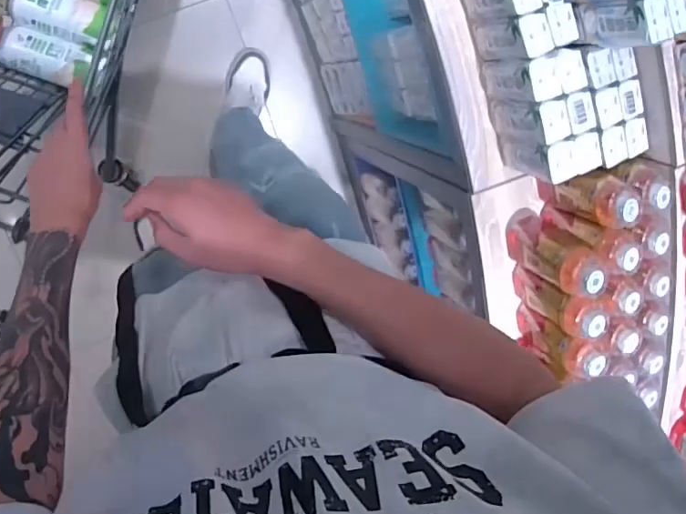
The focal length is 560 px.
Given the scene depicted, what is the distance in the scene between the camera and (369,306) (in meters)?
0.47

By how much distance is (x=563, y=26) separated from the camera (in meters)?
0.62

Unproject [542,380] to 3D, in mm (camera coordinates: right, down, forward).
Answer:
(175, 102, 452)

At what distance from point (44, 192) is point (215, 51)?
1.03m

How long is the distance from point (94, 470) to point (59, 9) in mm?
775

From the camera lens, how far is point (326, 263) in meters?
0.47

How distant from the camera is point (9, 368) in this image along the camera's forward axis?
374 millimetres

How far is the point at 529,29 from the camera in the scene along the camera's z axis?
24.08 inches

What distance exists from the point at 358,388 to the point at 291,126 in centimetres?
123.0

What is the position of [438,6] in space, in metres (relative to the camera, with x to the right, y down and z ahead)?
(0.144, -0.328, 0.696)

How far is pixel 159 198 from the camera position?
0.51 metres

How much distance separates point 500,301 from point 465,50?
1.240ft

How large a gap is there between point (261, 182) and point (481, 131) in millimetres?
335

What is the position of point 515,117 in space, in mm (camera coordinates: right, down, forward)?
(234, -176, 701)

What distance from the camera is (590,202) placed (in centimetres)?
70.1

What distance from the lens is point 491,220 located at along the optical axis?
0.81 m

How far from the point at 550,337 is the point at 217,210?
554mm

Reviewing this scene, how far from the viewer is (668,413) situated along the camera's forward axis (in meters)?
0.84
